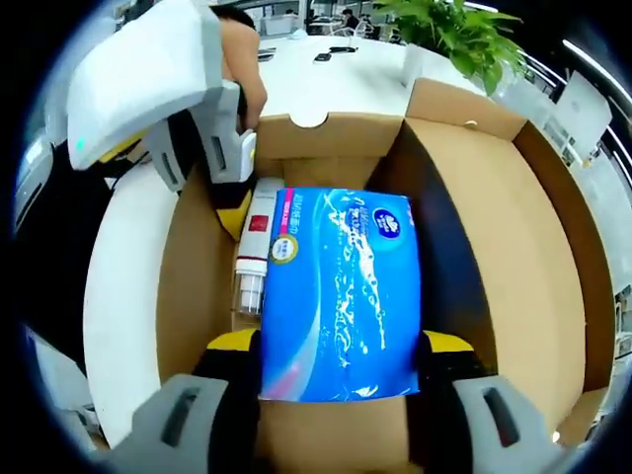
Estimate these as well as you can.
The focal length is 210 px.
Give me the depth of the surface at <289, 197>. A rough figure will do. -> 13 centimeters
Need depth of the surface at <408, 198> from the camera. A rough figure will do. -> 14 centimeters
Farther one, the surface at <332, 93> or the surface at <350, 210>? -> the surface at <332, 93>
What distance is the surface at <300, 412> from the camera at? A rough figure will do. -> 12 centimeters
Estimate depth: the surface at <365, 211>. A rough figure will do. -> 13 centimeters
